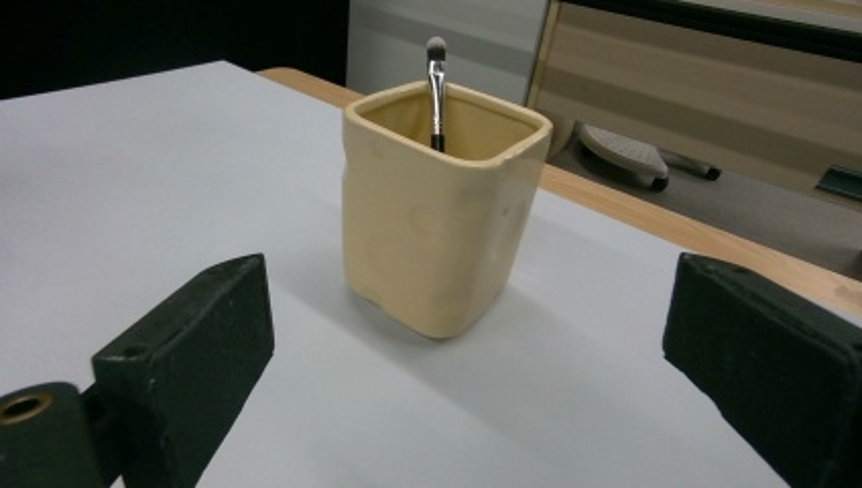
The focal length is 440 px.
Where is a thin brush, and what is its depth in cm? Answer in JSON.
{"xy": [436, 45], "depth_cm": 23.6}
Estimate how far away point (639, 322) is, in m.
0.268
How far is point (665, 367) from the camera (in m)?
0.241
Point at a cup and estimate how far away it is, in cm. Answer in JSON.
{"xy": [436, 206], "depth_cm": 18.2}
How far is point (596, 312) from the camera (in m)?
0.271
